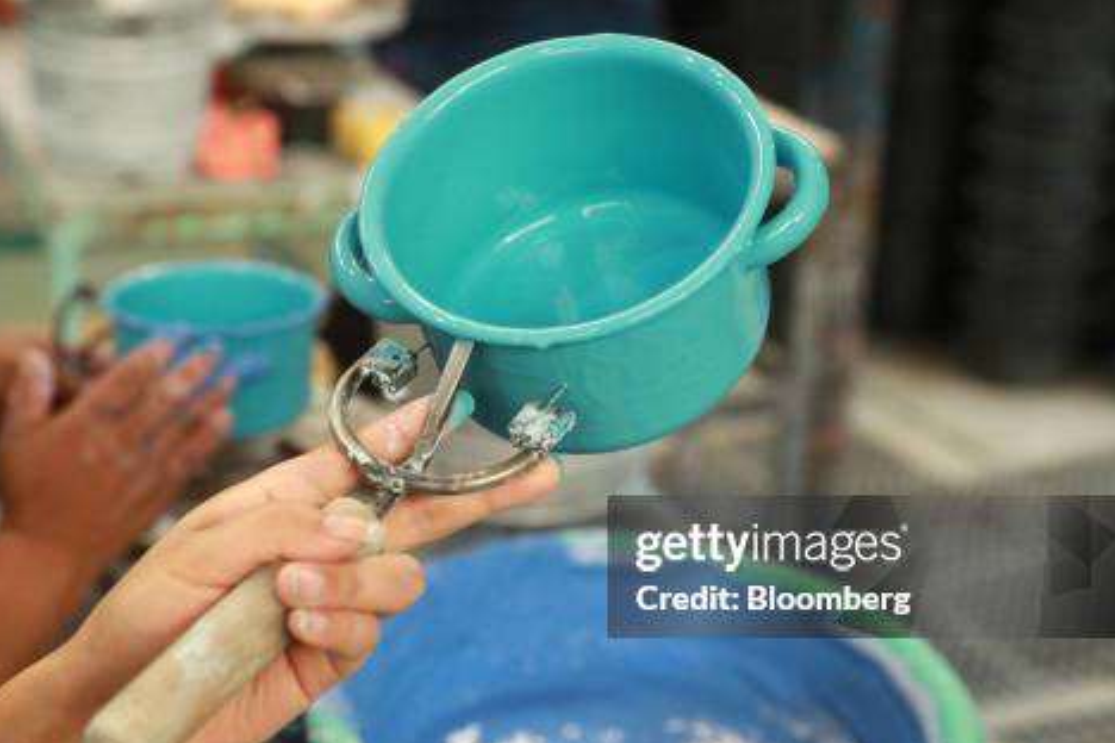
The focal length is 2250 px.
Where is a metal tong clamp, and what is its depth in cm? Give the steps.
Pixel: (413, 470)
Edge pixels: (329, 410), (556, 446)
Size in the image = sqrt((556 - 329)^2 + (446 - 410)^2) = 230 px
Real size ≈ 7.3 cm
Depth = focal length * real size / size in the image = 2250 * 7.3 / 230 = 71.4 cm
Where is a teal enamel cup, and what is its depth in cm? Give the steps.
Pixel: (584, 232)
Edge pixels: (337, 241), (818, 217)
Size in the image = sqrt((818 - 337)^2 + (241 - 217)^2) = 482 px
Real size ≈ 16.0 cm
Depth = focal length * real size / size in the image = 2250 * 16.0 / 482 = 74.7 cm
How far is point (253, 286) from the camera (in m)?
1.17
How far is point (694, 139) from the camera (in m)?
0.75
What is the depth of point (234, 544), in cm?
68.5
